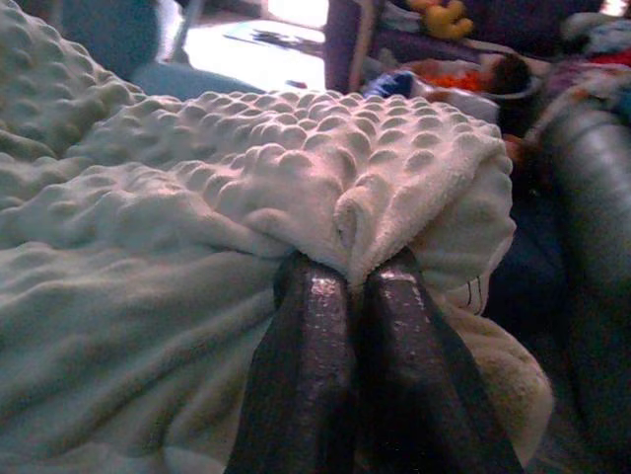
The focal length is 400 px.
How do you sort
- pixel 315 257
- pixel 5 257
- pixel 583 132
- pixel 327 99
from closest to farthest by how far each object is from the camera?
pixel 315 257, pixel 5 257, pixel 327 99, pixel 583 132

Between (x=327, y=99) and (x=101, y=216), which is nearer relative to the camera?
(x=101, y=216)

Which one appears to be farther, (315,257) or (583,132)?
(583,132)

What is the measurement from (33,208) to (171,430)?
9.1cm

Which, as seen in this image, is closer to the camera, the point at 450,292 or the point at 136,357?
the point at 136,357

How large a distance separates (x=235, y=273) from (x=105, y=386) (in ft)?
0.12

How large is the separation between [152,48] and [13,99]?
29.09 inches

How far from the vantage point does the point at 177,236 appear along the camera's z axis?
10.4 cm

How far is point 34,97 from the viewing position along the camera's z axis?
196 mm

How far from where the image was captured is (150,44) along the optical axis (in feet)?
2.69

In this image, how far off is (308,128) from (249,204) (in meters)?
0.06

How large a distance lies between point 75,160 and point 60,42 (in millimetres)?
90

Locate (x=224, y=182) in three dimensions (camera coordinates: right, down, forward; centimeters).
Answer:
(-2.7, -1.6, 12.0)

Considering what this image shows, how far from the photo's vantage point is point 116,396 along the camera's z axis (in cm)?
8.1

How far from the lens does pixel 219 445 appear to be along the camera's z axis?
8.2cm

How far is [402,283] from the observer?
7.2 cm

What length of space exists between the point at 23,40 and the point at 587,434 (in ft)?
3.52

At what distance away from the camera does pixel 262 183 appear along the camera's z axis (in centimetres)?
10.8

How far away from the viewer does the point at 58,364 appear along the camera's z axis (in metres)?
0.08

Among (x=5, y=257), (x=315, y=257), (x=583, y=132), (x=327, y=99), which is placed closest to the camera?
(x=315, y=257)

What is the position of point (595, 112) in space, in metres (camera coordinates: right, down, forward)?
(0.761, -0.335, 1.078)

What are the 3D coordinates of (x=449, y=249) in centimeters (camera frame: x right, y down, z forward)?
(3.6, 0.4, 10.8)

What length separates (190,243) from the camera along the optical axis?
0.338 feet
